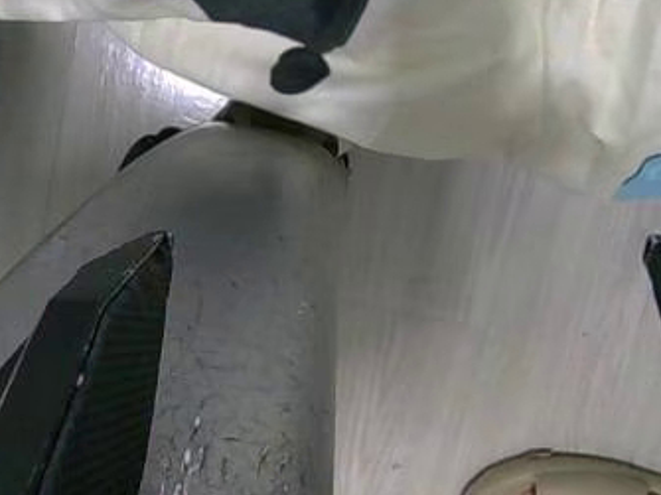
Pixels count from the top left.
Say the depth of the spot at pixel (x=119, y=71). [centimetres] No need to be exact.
About 64 cm.

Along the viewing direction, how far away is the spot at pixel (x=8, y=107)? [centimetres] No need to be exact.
The spot at pixel (x=8, y=107) sits about 65 cm away.

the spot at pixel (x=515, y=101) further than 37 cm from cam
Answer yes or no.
no

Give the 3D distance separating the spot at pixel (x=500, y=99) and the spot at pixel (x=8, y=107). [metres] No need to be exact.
Straight line: 0.51 m.

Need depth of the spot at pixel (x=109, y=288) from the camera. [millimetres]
92 mm from the camera.

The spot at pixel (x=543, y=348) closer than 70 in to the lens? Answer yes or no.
yes

